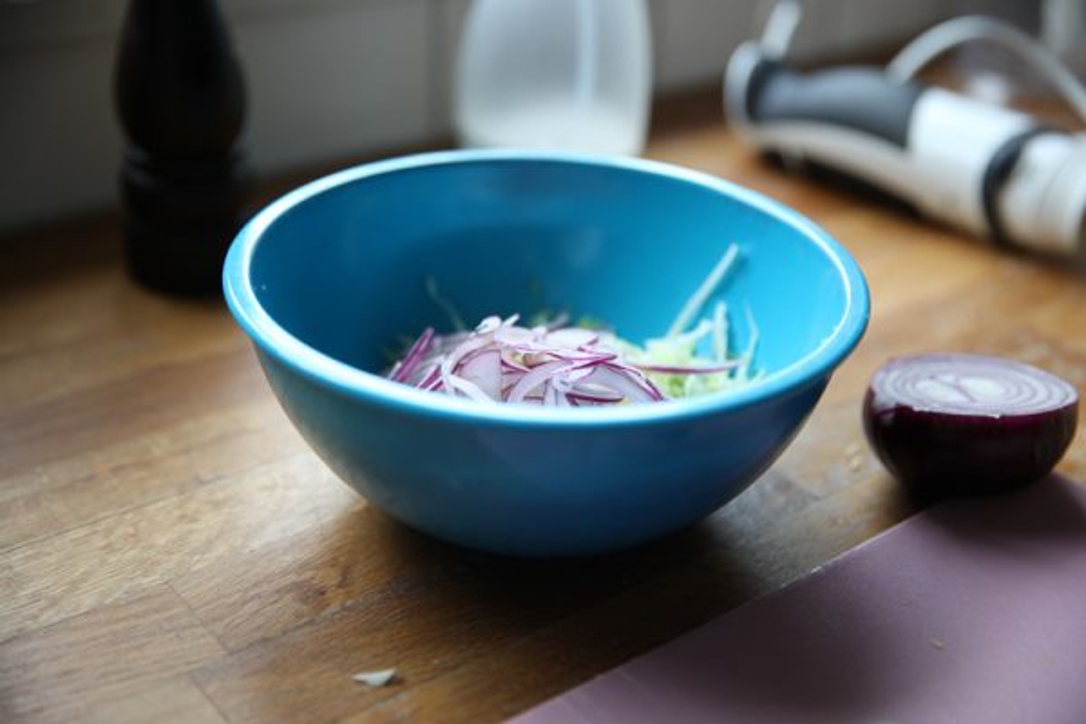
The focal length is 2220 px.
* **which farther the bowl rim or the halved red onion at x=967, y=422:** halved red onion
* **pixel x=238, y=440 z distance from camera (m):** 0.831
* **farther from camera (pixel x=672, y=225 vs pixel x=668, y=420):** pixel x=672, y=225
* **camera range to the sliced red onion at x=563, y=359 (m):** 0.750
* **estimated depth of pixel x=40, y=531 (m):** 0.770
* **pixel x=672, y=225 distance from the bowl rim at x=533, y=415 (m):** 0.198
